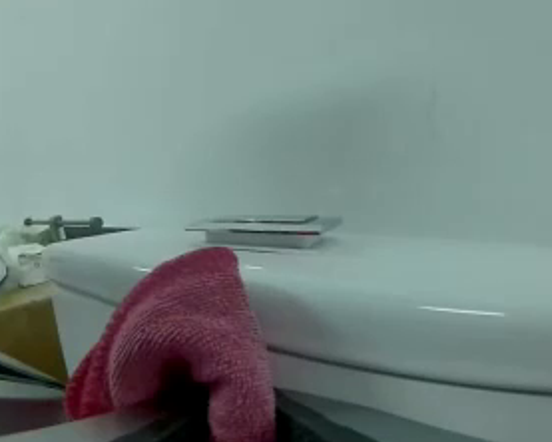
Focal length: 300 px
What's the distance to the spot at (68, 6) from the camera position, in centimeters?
54.6
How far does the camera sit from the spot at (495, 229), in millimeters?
235
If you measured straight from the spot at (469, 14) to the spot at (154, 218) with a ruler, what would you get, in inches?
18.1
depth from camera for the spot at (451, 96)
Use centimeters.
24.7
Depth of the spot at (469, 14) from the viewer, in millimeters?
230
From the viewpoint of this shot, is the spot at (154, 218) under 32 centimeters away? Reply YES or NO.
NO
